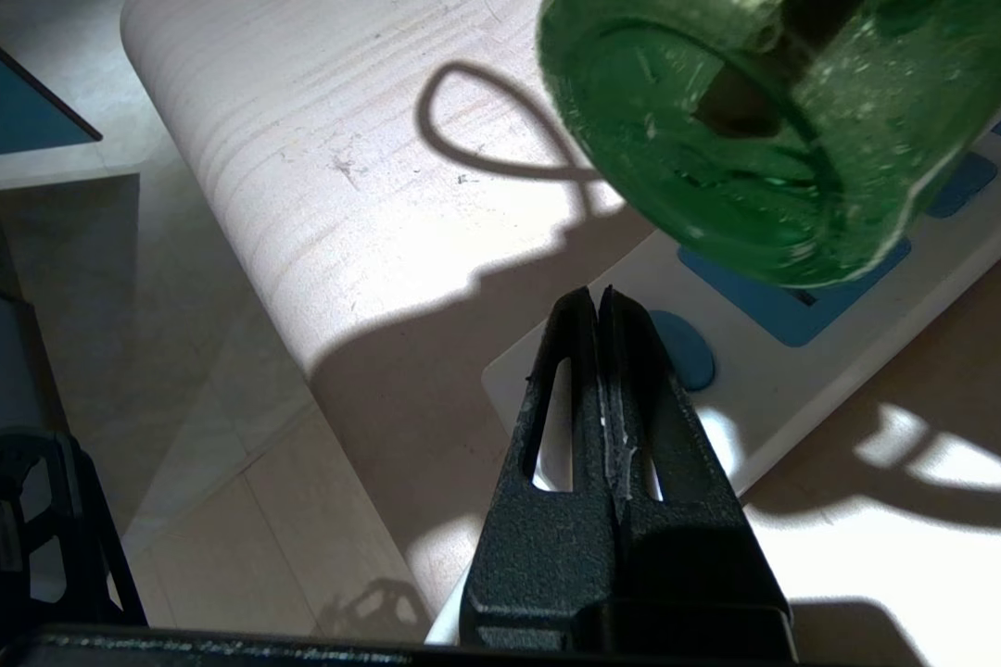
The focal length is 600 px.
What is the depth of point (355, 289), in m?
0.201
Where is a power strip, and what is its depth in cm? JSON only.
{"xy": [782, 371], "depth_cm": 12.7}
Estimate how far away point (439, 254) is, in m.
0.198
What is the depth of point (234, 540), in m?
0.882
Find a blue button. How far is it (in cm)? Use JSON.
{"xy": [685, 347], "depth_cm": 13.1}
